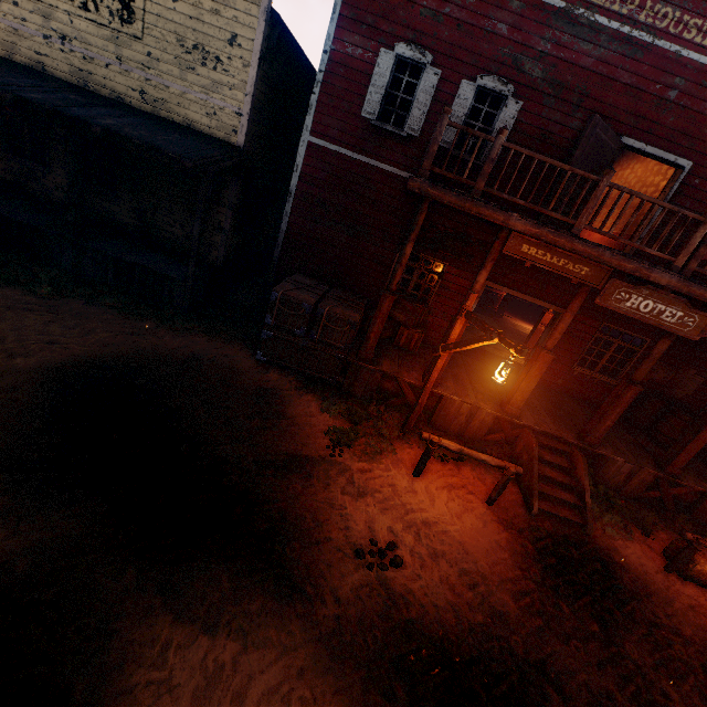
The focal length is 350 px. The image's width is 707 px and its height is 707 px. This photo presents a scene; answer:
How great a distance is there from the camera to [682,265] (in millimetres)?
6328

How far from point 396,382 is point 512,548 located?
3935mm

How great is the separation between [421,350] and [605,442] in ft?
16.3

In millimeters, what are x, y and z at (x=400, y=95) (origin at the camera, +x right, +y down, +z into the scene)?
(1121, -6157, 8438)

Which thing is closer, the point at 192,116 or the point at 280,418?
the point at 280,418

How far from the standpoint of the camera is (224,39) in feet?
27.4

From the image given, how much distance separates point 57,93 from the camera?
8141 mm

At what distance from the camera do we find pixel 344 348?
8.32 metres

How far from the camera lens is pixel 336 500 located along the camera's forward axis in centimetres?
561

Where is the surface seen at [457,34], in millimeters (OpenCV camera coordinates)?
(2318, -7075, 7848)

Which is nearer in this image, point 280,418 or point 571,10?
point 280,418

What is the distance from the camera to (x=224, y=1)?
8.08 metres

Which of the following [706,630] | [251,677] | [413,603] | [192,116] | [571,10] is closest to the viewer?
[251,677]

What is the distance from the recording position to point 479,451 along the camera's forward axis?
812 centimetres

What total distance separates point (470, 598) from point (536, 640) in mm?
933

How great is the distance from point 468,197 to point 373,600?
630cm

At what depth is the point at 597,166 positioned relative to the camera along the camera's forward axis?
805 centimetres

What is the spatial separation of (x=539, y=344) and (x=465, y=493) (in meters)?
5.62

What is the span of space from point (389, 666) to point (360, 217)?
9139 mm

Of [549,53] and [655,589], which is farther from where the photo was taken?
[549,53]

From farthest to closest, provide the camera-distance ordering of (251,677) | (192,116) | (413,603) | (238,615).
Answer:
(192,116), (413,603), (238,615), (251,677)

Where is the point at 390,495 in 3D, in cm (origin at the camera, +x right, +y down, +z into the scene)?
(64, 245, 609)

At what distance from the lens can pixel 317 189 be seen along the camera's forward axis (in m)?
9.45
